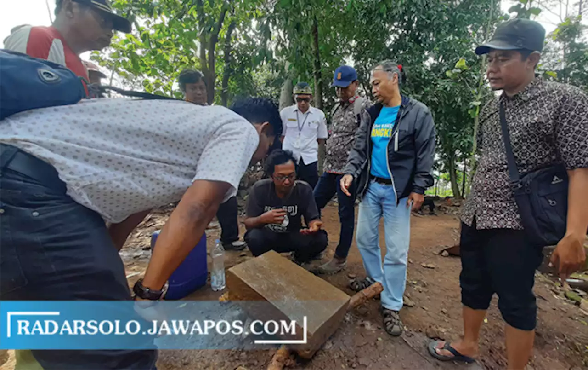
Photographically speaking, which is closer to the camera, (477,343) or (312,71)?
(477,343)

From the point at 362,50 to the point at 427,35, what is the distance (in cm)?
150

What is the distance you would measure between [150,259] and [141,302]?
17 cm

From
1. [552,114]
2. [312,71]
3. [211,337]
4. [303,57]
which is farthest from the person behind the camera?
[312,71]

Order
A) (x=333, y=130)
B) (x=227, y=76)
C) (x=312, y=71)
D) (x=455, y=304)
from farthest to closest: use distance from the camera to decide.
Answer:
1. (x=227, y=76)
2. (x=312, y=71)
3. (x=333, y=130)
4. (x=455, y=304)

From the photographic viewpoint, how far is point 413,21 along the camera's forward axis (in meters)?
6.70

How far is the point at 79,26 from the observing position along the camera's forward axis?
1.74m

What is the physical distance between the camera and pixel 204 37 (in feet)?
17.4

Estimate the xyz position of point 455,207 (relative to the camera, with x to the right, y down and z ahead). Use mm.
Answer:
(3912, 549, 6906)

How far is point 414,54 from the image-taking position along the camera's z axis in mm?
6762

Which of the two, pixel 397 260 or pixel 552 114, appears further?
pixel 397 260

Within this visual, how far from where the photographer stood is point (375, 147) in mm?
2406

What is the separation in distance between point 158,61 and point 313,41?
10.4ft

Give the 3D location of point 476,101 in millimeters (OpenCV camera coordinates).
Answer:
(2211, -1015, 3461)

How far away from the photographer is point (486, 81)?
3.85m

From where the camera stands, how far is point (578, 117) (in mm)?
1318

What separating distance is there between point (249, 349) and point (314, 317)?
0.58 metres

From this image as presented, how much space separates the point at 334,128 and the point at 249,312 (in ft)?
6.92

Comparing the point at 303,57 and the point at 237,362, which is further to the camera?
the point at 303,57

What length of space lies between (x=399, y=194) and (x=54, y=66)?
2100 mm

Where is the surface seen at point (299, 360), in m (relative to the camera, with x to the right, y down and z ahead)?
(0.03, 1.16, 1.89)

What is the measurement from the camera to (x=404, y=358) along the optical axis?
1.97 m

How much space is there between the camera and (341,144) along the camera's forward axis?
3.12m
